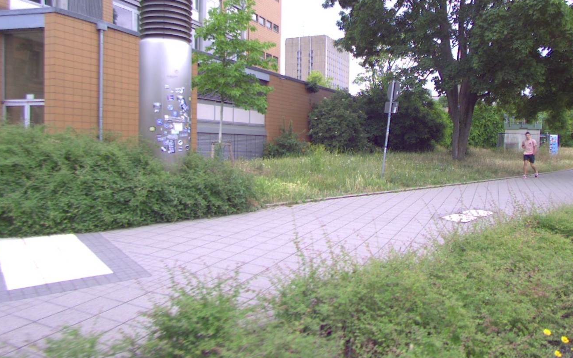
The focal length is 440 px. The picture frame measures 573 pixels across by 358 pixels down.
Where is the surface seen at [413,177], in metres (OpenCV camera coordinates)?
(3.98, -0.04, 13.49)

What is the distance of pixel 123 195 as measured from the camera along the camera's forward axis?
6.86 meters

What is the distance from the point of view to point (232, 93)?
36.7 feet

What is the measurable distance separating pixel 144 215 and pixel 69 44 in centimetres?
912

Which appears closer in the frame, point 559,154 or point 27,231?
point 27,231

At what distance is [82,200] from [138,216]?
83 centimetres

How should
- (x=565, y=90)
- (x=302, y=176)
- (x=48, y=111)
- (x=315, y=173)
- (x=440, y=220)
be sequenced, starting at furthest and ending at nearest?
(x=565, y=90)
(x=48, y=111)
(x=315, y=173)
(x=302, y=176)
(x=440, y=220)

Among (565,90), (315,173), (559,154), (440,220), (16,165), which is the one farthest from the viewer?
(559,154)

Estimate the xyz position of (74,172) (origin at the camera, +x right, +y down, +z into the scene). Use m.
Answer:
(-3.24, -0.11, 6.89)

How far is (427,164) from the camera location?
57.3 ft

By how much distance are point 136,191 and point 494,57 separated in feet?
51.6

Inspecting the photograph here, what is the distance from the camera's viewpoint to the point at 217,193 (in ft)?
26.2

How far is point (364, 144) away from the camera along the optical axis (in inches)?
1087

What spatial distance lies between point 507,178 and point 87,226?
14.5m

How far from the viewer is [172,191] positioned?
23.8 ft

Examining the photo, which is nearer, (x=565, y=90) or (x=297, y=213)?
(x=297, y=213)

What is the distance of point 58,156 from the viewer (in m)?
6.74

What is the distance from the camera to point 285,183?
9651 millimetres

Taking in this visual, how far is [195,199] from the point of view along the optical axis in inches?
299

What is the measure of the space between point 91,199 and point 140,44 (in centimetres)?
285

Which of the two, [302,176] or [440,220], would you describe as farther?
[302,176]

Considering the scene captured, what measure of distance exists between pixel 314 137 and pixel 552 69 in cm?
1361

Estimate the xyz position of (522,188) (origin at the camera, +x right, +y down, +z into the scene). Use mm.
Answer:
(7213, 268, 13040)
